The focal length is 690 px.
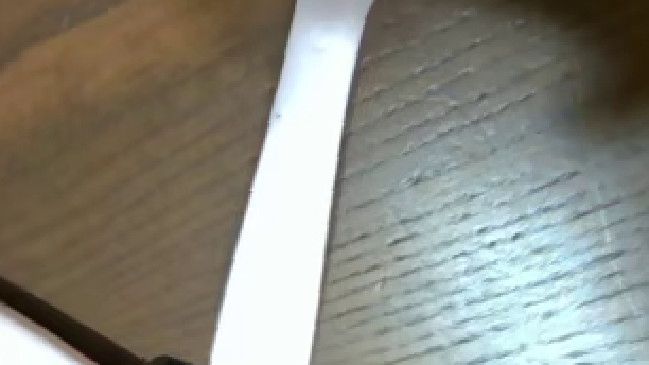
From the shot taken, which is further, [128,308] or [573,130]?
[128,308]

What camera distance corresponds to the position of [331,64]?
0.420 ft

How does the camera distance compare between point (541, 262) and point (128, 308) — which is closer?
point (541, 262)

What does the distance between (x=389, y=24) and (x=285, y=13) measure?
0.065 feet

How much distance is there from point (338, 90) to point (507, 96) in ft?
0.103

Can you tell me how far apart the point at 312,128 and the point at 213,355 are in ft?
0.217

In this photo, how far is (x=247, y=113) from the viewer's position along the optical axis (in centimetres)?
13.9

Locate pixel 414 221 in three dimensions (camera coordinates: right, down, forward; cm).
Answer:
(1.8, 0.8, 13.8)

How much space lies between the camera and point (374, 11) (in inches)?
4.81

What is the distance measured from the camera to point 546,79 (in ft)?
0.388

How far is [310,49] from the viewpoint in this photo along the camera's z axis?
12.8 centimetres

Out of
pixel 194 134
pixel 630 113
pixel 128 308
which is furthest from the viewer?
pixel 128 308

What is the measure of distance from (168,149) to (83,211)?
0.095 feet

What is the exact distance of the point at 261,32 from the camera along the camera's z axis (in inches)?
5.14

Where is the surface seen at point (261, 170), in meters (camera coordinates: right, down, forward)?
(-0.012, -0.002, 0.142)

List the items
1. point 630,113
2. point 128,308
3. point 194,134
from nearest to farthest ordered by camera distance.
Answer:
point 630,113 → point 194,134 → point 128,308

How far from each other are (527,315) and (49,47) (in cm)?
11.3

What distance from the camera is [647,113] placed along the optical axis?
0.379 feet

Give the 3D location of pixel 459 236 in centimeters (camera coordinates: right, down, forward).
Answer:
(2.7, 1.1, 13.6)

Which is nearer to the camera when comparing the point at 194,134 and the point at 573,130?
the point at 573,130

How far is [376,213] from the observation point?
0.457 ft

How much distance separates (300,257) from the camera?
14.8 cm

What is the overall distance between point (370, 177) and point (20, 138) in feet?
0.263
